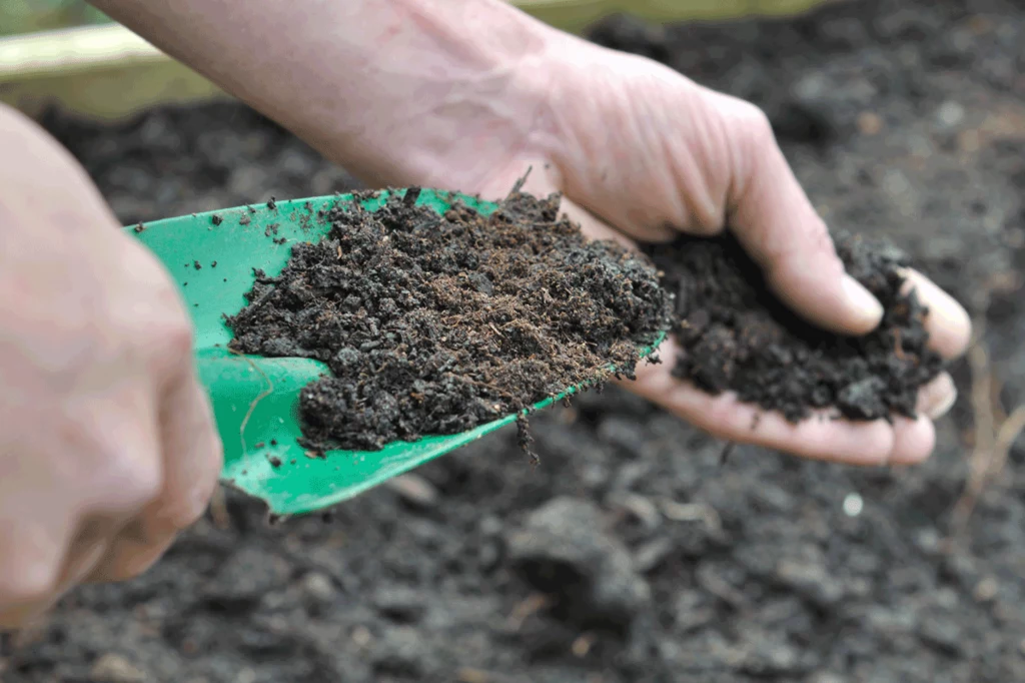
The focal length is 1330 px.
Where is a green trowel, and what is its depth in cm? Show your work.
Pixel: (276, 383)
Edges: (219, 210), (338, 502)
Apparent size = sqrt((338 - 219)^2 + (502 - 210)^2) = 315 px
Real size: about 8.6 cm
Depth = focal length * real size / apparent size = 1330 * 8.6 / 315 = 36.3 cm
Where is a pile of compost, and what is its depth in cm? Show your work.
Pixel: (449, 316)
Edges: (233, 342), (665, 295)
Apparent size = sqrt((665 - 233)^2 + (342 - 295)^2) = 435 px
Real size: about 12.6 cm
Depth = focal length * real size / apparent size = 1330 * 12.6 / 435 = 38.5 cm
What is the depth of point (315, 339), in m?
0.377
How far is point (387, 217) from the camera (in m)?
0.402
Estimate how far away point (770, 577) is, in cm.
56.2
